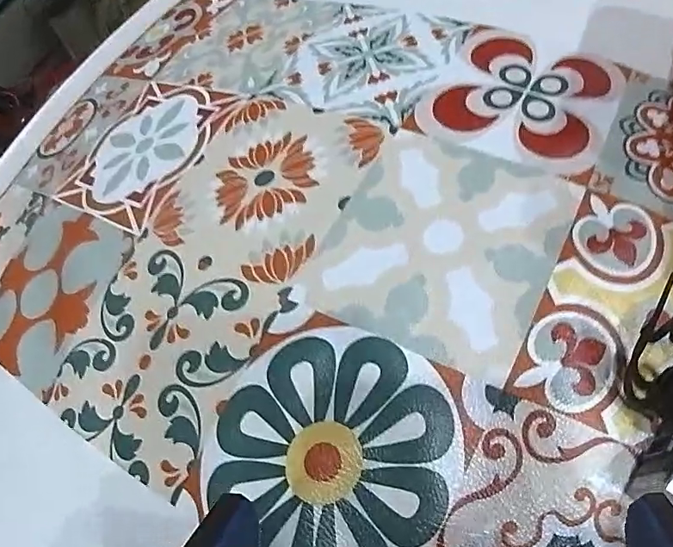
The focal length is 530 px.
Question: does the spot at pixel (268, 256) sit closer to the lens than the spot at pixel (356, 31) does
Answer: Yes

Question: Give me the range from the camera to the spot at pixel (101, 176). A rough figure will do.
Answer: Close to 11 inches.

Question: Tell me the distance between the spot at pixel (249, 162) and the spot at pixel (101, 176). A rough figure will do.
Answer: Around 4 inches, point to point.

Question: Compare the depth of the spot at pixel (74, 478) and the spot at pixel (32, 191); which is closer to the camera?
Answer: The spot at pixel (74, 478) is closer.

Question: Give me the depth of the spot at pixel (620, 262). A rough figure will do.
Answer: I'd say 7 inches.

Question: I want to know how far the spot at pixel (249, 162) is from the camera. A rough figure will do.
Answer: Estimated at 10 inches.

Question: Distance between the spot at pixel (32, 191) and the spot at pixel (356, 31) please
A rough figure will do.
Answer: Straight line: 9 inches.

